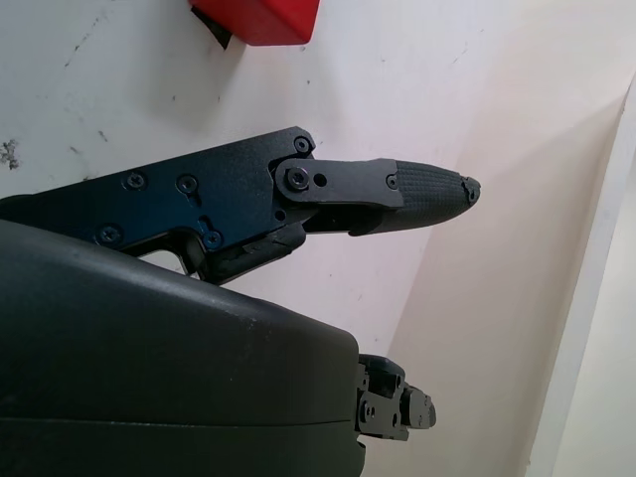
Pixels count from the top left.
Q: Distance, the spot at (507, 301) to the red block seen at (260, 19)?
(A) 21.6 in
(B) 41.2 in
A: (A) 21.6 in
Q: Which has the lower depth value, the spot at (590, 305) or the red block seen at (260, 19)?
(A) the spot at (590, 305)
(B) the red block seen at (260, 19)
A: (B) the red block seen at (260, 19)
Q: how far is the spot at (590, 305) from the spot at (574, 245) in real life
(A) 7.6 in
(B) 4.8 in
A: (B) 4.8 in
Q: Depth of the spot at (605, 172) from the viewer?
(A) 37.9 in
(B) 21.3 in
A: (B) 21.3 in
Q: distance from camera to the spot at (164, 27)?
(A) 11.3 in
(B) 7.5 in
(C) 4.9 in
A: (B) 7.5 in
